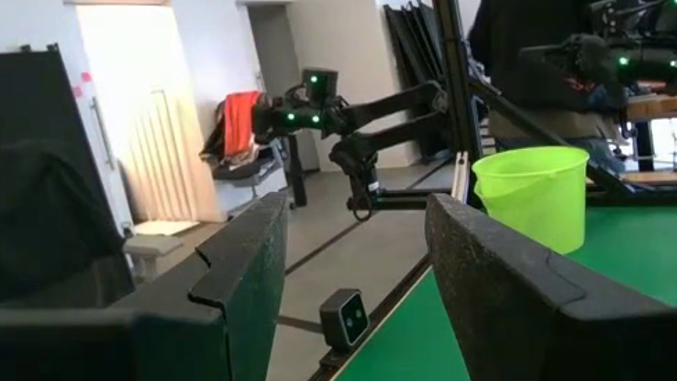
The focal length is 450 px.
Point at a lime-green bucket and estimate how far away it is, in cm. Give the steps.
Location: (530, 178)
Opposite edges: (480, 196), (584, 200)
Size in pixels = √((584 − 480)² + (200 − 196)²) = 104 px
True size ≈ 12.5 cm
Depth = focal length × true size ÷ size in pixels = 450 × 12.5 ÷ 104 = 54.1 cm
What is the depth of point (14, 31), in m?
3.195
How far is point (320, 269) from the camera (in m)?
2.800
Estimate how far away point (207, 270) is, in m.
0.068
